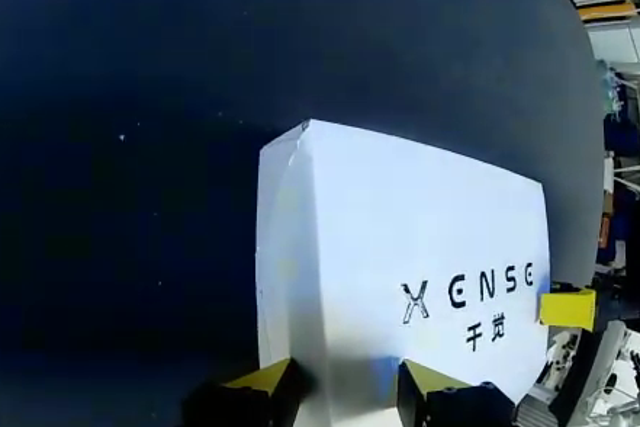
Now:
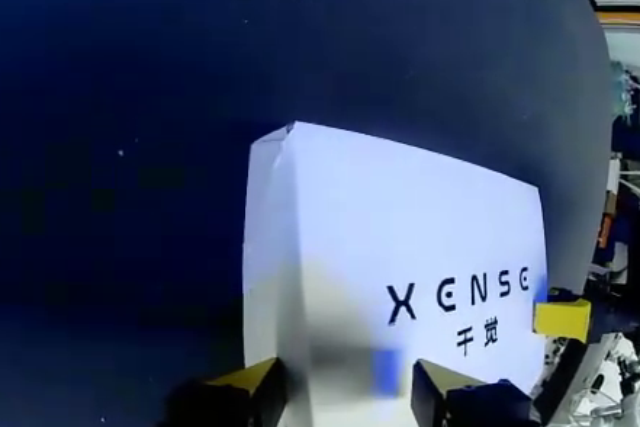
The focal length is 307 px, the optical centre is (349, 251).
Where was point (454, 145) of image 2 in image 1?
[457, 144]
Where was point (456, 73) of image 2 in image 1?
[451, 73]
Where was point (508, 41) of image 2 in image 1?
[497, 41]
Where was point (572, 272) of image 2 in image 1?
[575, 268]
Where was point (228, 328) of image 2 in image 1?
[243, 339]
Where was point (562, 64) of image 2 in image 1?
[549, 62]
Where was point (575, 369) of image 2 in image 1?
[587, 372]
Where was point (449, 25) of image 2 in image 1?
[440, 28]
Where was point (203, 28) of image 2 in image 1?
[208, 33]
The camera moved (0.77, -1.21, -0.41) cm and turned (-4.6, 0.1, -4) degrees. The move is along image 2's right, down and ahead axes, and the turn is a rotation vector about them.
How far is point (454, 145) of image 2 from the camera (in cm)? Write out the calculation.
Same point in image 1: (457, 144)
Lens distortion: too large to triangulate
Depth by eye: about 19.2 cm
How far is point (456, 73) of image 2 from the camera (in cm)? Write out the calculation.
Same point in image 1: (451, 73)
Lens distortion: too large to triangulate
Depth by eye: about 17.6 cm
